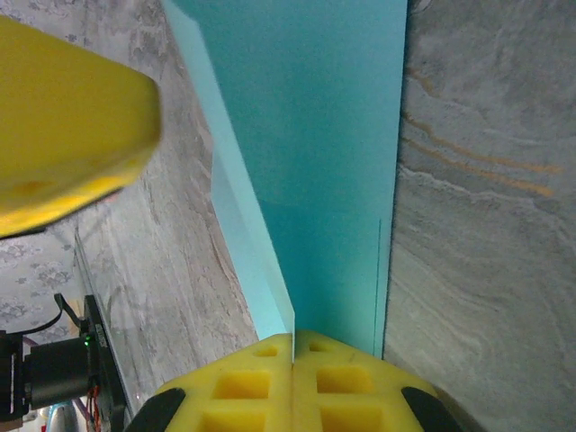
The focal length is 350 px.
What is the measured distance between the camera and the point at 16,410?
0.325 m

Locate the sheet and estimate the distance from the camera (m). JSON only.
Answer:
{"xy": [324, 135], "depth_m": 0.081}

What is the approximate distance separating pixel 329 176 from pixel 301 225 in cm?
1.4

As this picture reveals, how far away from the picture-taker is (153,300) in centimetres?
23.3

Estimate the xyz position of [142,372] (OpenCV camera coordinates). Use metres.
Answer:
(-0.109, 0.116, 0.259)

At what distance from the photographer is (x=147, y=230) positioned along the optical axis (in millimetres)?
243

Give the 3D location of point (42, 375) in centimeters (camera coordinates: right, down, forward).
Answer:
(-24.2, 15.6, 34.1)

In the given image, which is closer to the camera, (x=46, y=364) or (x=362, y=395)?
(x=362, y=395)

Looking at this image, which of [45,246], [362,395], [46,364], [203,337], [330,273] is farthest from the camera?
[45,246]

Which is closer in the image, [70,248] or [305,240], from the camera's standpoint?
[305,240]

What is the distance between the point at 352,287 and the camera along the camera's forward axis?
0.083 metres

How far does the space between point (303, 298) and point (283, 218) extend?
0.022 metres

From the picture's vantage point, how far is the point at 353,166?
0.263 ft

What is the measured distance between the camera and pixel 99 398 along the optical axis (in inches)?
14.54

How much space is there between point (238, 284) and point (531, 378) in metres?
0.101

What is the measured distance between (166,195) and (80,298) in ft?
1.460

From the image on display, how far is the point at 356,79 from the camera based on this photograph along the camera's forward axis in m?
0.078

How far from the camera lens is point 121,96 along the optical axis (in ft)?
0.234
